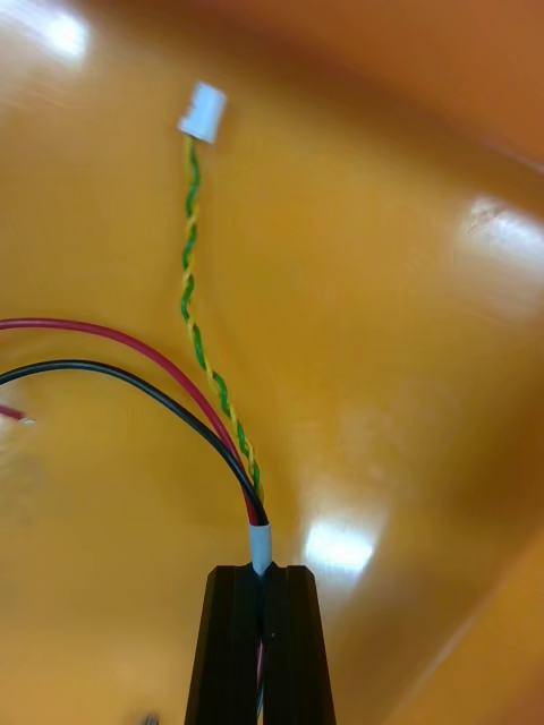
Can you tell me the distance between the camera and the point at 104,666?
13.4 cm

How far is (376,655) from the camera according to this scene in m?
0.133

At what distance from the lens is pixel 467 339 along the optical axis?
9.7cm

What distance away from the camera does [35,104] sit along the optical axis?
0.262 ft

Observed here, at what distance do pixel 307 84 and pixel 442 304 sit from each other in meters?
0.050

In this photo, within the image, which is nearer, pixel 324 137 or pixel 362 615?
pixel 324 137

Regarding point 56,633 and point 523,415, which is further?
point 56,633

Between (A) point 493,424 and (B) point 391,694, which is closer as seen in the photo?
(A) point 493,424

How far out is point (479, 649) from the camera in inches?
4.76

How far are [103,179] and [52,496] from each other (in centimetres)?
7.7

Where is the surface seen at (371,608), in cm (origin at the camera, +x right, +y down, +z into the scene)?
(3.1, 7.0, 12.6)

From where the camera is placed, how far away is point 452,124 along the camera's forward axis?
0.080 metres

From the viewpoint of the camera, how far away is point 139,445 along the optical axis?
106 mm

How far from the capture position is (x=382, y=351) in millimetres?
98

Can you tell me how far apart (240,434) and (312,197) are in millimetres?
54

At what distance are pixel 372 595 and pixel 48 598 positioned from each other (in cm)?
9.1

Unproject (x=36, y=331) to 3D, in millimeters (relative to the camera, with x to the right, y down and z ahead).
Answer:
(-48, -7, 95)

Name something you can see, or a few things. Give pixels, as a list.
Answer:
- cable (186,288)
